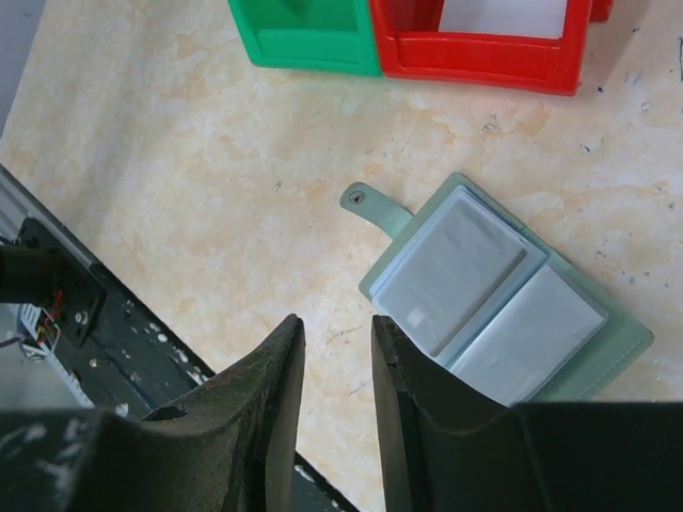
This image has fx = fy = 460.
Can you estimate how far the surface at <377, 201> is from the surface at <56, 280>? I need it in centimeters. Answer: 40.4 centimeters.
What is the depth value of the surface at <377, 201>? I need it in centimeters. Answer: 30.2 centimeters.
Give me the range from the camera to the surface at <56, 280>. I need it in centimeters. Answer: 51.3 centimeters.
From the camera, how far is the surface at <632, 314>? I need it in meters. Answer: 0.238 meters.
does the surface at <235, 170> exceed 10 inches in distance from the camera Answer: Yes.
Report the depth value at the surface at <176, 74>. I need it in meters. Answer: 0.462 meters.
